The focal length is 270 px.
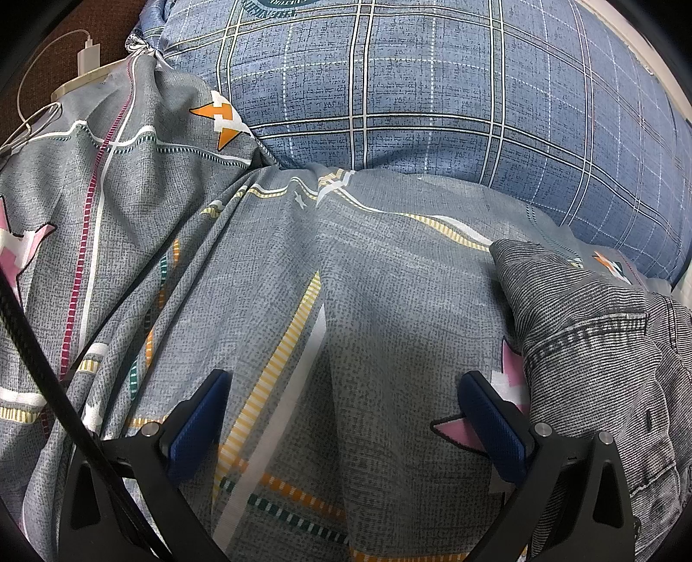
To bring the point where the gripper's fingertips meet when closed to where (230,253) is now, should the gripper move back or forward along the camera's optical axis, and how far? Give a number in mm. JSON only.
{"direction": "forward", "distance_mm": 35}

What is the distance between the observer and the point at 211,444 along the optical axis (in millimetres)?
78

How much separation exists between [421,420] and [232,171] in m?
0.273

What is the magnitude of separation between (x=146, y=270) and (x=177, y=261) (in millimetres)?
25

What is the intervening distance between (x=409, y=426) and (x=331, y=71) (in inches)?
12.35

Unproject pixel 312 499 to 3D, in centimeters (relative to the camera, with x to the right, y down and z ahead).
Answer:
(-1.1, 7.3, 7.4)

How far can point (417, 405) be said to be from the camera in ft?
0.344

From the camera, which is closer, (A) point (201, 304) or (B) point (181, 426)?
(B) point (181, 426)

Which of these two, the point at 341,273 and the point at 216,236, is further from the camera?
the point at 216,236

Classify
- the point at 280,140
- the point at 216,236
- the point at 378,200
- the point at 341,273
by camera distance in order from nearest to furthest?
the point at 341,273, the point at 216,236, the point at 378,200, the point at 280,140

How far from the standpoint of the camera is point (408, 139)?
247mm

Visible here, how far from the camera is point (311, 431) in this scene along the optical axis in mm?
92

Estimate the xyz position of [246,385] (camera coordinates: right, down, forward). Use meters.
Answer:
(-0.040, 0.036, 0.098)

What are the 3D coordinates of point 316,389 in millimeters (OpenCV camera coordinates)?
(-12, 39, 104)

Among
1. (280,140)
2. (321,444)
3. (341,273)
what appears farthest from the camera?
(280,140)

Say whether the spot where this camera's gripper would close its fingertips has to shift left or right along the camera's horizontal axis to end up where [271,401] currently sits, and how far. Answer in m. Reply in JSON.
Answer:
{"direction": "left", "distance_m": 0.029}

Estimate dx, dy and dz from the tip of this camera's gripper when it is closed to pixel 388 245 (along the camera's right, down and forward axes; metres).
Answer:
(0.028, -0.067, 0.035)

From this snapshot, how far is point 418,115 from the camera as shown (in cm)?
22.6

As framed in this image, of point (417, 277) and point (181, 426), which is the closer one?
point (181, 426)

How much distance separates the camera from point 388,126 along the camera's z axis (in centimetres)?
24.0

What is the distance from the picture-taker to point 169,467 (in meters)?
0.050

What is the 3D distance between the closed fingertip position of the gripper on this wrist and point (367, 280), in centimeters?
4.7

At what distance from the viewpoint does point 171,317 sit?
4.98 inches

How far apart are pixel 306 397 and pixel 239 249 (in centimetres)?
11.4

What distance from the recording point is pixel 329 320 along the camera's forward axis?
114 mm

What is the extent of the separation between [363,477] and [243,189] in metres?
0.238

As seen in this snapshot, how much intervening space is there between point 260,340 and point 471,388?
93 millimetres
